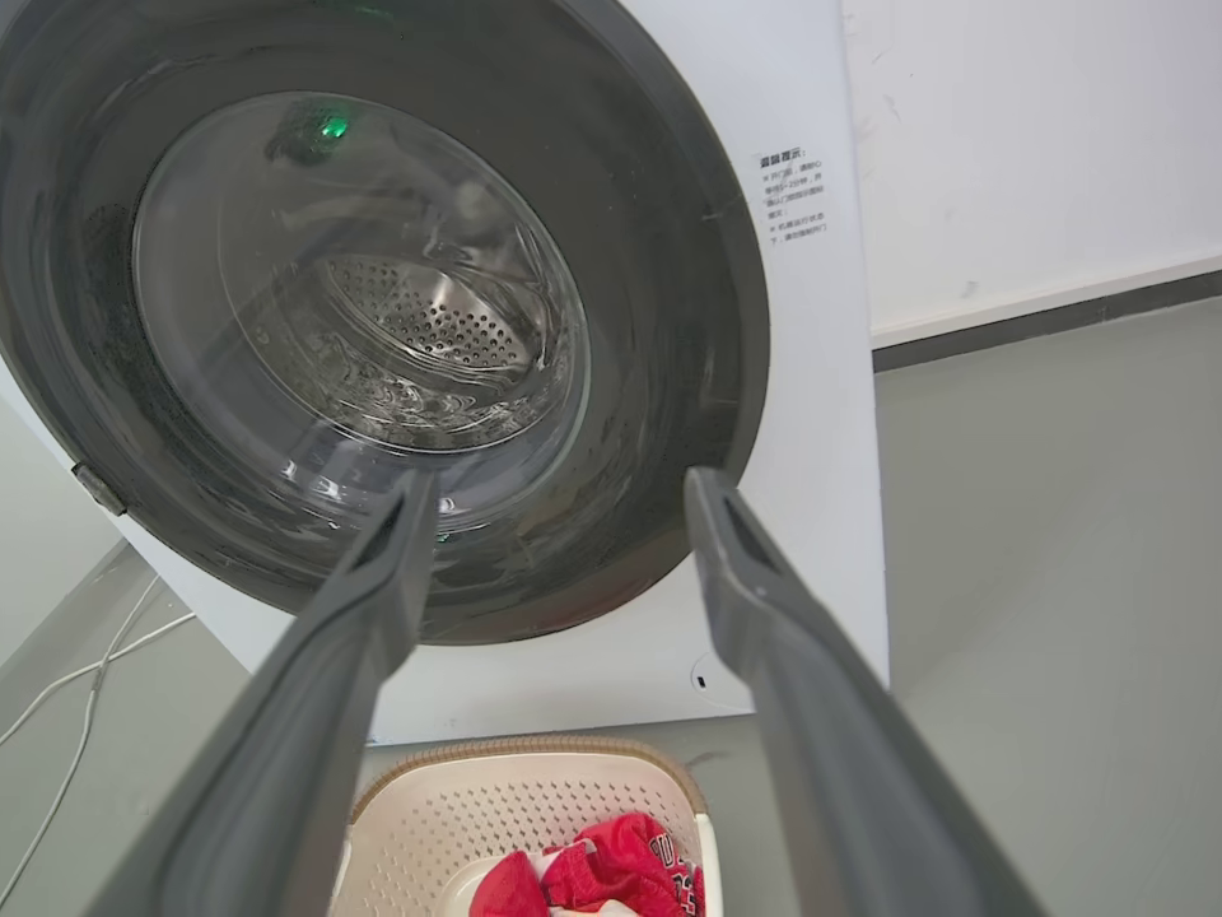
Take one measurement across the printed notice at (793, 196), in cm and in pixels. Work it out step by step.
Actual span ≈ 4.5 cm
Endpoints: (788, 149), (798, 238)
Span in pixels = sqrt((798 - 788)^2 + (238 - 149)^2) = 90 px
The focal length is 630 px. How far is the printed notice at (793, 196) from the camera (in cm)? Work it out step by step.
Depth = focal length * actual span / span in pixels = 630 * 4.5 / 90 = 31.5 cm
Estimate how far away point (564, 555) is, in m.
0.452
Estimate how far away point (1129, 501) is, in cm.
66.4
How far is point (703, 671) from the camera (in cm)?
57.6
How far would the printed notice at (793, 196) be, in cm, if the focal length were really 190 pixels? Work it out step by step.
Depth = focal length * actual span / span in pixels = 190 * 4.5 / 90 = 9.5 cm
